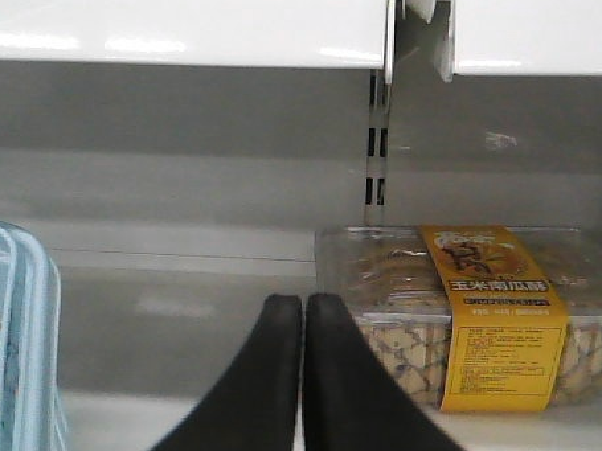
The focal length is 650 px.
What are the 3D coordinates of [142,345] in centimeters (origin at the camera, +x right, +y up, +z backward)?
(-13.2, -10.0, -55.9)

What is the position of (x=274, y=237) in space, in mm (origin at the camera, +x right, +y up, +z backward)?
(-26, -12, -656)

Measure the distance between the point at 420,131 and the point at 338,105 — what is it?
7.9cm

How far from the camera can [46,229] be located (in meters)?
0.682

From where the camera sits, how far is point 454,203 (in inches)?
24.37

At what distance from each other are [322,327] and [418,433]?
0.029 m

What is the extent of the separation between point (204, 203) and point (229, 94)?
4.48 inches

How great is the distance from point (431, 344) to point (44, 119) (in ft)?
1.404

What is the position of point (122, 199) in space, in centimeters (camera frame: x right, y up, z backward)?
(-17.8, 2.7, -65.9)

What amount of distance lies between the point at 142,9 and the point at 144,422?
1.046 feet

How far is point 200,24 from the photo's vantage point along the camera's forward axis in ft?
0.781

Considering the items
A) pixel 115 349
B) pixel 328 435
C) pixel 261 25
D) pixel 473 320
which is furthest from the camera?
pixel 115 349

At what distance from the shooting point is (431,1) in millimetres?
219

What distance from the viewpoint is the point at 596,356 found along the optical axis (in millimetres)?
442

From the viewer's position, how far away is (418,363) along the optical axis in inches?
17.68

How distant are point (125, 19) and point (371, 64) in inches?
3.66

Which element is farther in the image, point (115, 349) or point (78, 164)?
point (78, 164)

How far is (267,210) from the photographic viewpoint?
2.117 feet

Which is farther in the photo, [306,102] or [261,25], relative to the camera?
[306,102]

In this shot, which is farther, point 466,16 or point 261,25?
point 261,25

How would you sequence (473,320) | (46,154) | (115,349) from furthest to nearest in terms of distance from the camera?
(46,154)
(115,349)
(473,320)

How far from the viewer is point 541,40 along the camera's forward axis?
0.206 meters

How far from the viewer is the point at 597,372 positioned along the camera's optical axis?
45.2 centimetres
